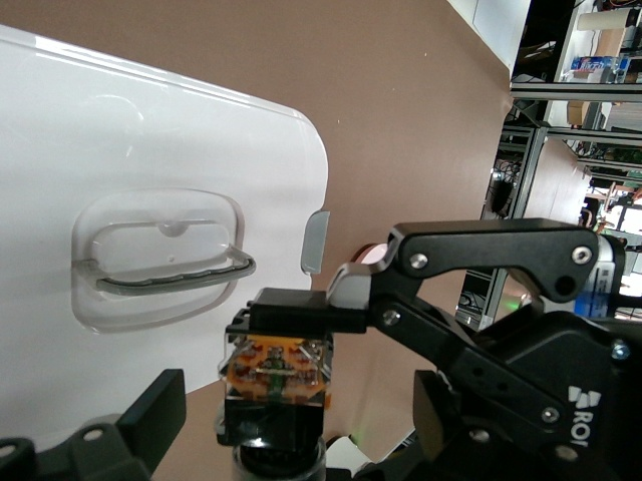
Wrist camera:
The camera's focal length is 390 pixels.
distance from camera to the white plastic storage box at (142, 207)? The camera depth at the white plastic storage box at (142, 207) is 24.2 cm.
